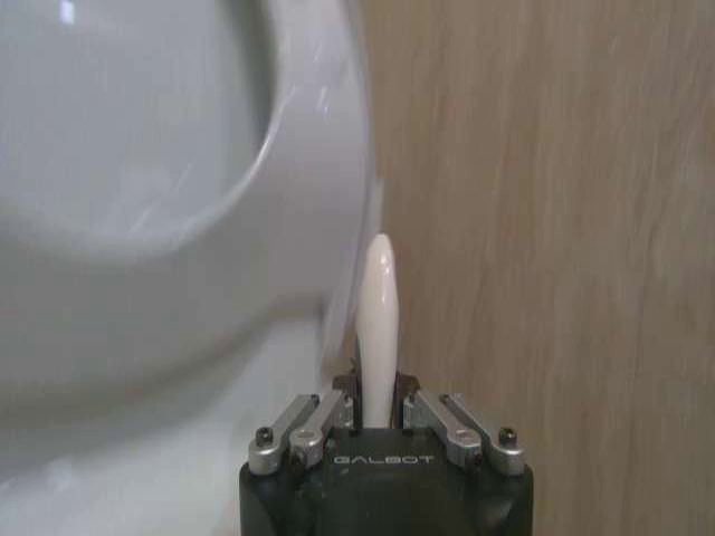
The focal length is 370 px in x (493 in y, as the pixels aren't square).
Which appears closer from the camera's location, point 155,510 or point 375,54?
point 155,510

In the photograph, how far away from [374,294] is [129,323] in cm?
14.7

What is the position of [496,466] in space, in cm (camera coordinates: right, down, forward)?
(4.4, 4.7, 11.8)

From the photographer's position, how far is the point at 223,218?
0.233 metres

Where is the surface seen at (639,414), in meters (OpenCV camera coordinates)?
(0.282, 0.106, 0.364)

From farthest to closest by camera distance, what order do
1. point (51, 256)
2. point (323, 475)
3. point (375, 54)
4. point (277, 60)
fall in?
1. point (375, 54)
2. point (277, 60)
3. point (51, 256)
4. point (323, 475)

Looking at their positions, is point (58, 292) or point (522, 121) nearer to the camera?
point (58, 292)

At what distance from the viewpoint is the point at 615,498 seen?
0.375 meters

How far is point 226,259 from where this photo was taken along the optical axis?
0.241 m

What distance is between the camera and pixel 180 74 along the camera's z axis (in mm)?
273

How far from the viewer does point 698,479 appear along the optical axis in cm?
33.4

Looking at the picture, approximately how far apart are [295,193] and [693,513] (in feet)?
1.378

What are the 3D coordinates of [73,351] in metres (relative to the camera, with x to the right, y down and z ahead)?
(-0.156, 0.031, 0.194)

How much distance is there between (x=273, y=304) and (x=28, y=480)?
155 millimetres

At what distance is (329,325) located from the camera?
0.314 metres

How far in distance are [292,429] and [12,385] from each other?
0.157m

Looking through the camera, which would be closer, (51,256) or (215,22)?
(51,256)

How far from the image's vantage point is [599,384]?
38.9cm

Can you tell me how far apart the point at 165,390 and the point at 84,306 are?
6.7 centimetres

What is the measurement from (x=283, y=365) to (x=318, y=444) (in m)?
0.180

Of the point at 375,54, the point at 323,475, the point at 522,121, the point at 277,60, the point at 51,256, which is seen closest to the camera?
the point at 323,475

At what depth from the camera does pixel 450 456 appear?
120mm

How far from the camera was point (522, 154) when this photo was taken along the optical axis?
0.461 metres
